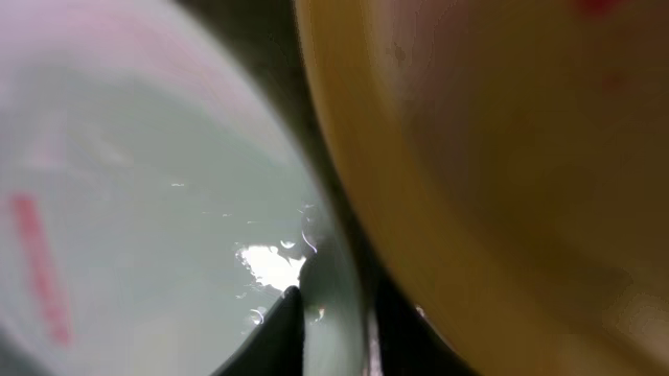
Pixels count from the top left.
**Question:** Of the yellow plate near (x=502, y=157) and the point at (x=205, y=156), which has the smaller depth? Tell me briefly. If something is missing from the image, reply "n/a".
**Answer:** Looks like the yellow plate near (x=502, y=157).

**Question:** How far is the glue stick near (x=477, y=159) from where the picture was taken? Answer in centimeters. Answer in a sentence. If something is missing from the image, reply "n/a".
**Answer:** n/a

